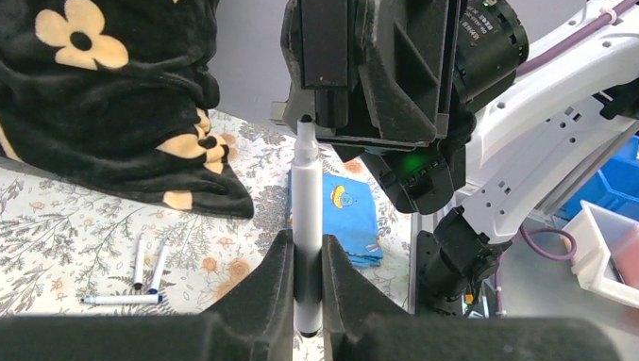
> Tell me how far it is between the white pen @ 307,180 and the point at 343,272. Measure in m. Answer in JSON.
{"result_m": 0.028}
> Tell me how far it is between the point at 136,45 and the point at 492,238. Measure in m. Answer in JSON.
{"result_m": 0.521}
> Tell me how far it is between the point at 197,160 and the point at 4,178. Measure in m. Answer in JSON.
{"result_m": 0.254}
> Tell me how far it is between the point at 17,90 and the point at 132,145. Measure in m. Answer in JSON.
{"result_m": 0.151}
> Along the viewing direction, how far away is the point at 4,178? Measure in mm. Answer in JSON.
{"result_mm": 540}
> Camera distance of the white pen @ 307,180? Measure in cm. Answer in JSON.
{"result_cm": 11.4}
